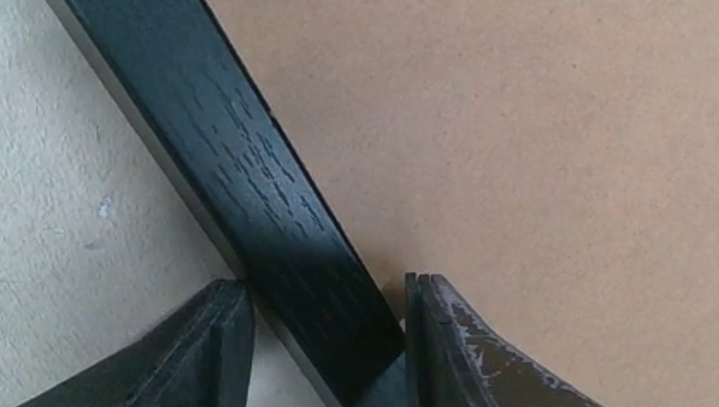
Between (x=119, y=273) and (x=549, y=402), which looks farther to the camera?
(x=119, y=273)

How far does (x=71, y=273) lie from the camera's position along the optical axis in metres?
0.143

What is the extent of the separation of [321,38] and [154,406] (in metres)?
0.084

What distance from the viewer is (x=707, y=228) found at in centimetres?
20.9

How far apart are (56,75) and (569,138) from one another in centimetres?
11.7

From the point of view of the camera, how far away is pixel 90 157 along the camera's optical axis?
141 millimetres

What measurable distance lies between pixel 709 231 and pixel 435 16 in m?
0.111

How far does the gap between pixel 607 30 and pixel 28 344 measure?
0.478ft

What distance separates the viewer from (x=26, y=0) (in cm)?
13.0

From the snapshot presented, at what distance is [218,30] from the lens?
12.6 cm

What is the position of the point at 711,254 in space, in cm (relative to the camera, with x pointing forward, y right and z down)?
(21.3, 10.2, 1.5)

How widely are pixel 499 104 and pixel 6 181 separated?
4.09 inches

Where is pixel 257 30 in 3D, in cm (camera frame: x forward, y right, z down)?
(14.0, -1.9, -3.3)

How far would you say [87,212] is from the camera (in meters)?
0.142

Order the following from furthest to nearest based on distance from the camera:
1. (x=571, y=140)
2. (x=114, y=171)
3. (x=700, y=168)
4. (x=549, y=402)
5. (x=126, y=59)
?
(x=700, y=168) > (x=571, y=140) > (x=114, y=171) > (x=126, y=59) > (x=549, y=402)

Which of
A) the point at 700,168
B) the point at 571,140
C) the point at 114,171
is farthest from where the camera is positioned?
the point at 700,168

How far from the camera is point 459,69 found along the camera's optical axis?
162 millimetres

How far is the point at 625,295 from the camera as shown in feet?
0.657

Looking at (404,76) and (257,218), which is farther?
(404,76)

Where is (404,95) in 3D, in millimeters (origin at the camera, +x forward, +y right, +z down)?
(157, 10, -23)

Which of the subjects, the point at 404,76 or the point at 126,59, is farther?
the point at 404,76

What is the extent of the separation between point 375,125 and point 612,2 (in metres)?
0.070

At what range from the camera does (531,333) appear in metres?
0.189
